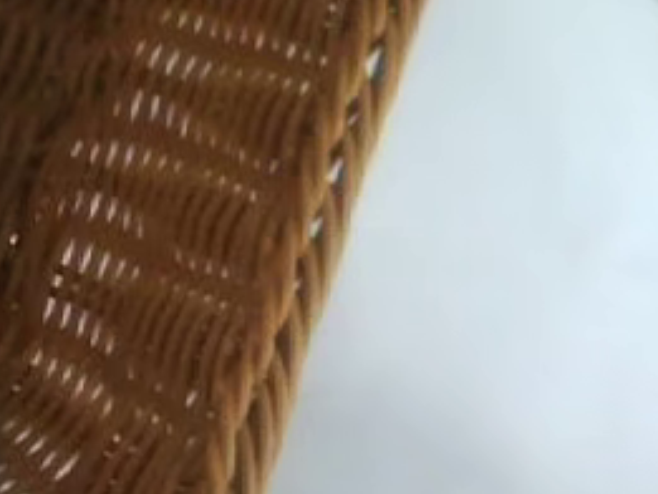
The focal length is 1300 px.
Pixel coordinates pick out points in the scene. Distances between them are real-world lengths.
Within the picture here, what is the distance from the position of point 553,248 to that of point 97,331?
0.197m

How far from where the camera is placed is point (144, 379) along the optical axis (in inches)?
11.06

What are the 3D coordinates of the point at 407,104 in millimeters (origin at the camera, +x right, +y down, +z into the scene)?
(24, -44, 398)

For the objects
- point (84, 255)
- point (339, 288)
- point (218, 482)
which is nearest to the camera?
point (218, 482)

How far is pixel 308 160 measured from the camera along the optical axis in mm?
265

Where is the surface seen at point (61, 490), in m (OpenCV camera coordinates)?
(-0.054, 0.049, 0.277)

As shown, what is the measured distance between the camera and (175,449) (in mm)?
266

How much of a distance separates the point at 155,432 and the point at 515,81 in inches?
7.88

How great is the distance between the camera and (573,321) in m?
0.456

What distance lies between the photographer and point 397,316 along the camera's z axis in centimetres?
40.8

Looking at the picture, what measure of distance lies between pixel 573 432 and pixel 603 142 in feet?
0.339

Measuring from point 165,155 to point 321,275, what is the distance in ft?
0.178

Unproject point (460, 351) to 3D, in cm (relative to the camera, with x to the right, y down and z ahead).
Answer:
(4.3, 3.4, 42.6)

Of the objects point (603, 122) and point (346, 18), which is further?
point (603, 122)

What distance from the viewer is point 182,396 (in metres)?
0.271

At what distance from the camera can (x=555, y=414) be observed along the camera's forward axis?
458mm

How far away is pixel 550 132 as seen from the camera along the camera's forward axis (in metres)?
0.436

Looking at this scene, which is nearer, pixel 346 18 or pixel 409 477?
pixel 346 18

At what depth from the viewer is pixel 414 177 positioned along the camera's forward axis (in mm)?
403

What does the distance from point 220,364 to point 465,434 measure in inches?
7.29

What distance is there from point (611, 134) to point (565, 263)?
0.160ft

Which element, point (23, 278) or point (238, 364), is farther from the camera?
point (23, 278)

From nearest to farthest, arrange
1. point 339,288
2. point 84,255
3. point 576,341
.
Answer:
point 84,255 → point 339,288 → point 576,341
